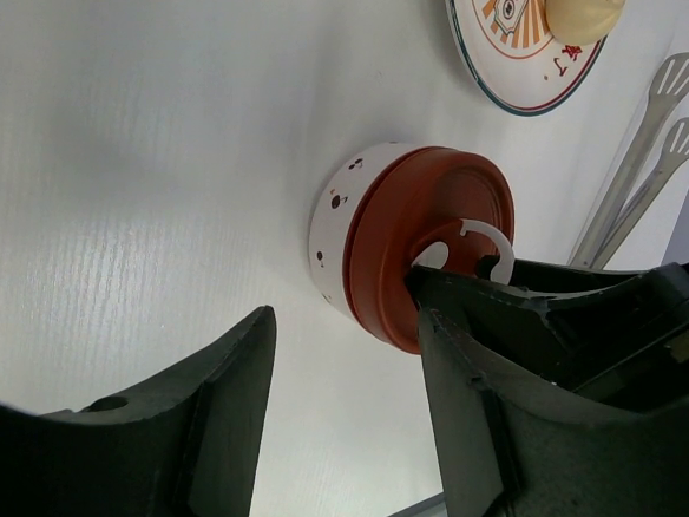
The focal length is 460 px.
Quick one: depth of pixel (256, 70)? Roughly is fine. 22 centimeters
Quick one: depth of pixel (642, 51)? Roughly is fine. 44 centimeters
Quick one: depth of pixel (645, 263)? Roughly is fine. 62 centimeters
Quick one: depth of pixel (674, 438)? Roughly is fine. 4 centimeters
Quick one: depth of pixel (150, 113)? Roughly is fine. 20 centimeters
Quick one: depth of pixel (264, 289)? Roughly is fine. 26 centimeters
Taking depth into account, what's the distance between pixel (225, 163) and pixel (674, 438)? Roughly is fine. 22 centimeters
